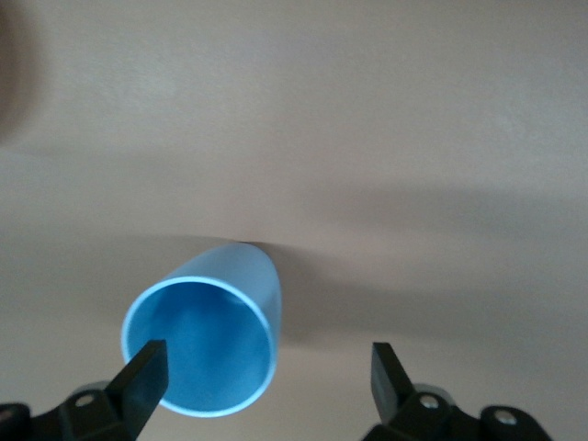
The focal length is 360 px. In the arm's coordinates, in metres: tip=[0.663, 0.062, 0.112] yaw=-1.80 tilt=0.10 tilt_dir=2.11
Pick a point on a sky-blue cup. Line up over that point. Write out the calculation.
Sky-blue cup: pixel (215, 310)
Going straight down, the gripper lands at: (276, 334)
Offset right in the image ≈ -0.055 m
Offset up in the image ≈ -0.024 m (measured parallel to the ground, though from here the point appears above the landing spot)
Image right, in the arm's axes = (cos(yaw), sin(yaw)) = (cos(-1.80), sin(-1.80)) = (-0.227, -0.974)
Image up, in the arm's axes = (-sin(yaw), cos(yaw)) = (0.974, -0.227)
Move = offset right × image right + offset up × image up = -0.055 × (-0.227, -0.974) + (-0.024) × (0.974, -0.227) = (-0.011, 0.059) m
New position = tip + move = (0.663, 0.062) + (-0.011, 0.059) = (0.652, 0.121) m
Length of the move = √((-0.011)² + 0.059²) = 0.060 m
Lined up already (within 0.02 m)? 0.060 ≥ 0.02, so no
